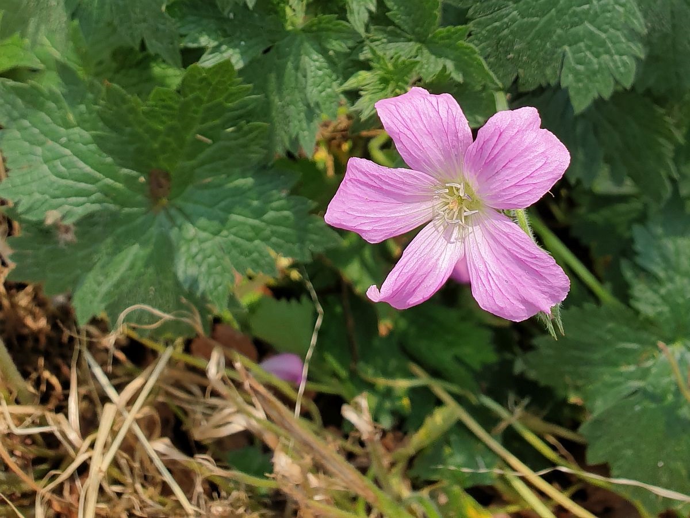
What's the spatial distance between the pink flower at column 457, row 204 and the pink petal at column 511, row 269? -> approximately 0.015 m
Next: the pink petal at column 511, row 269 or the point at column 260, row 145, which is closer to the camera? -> the pink petal at column 511, row 269
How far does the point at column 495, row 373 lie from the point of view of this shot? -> approximately 0.187 m
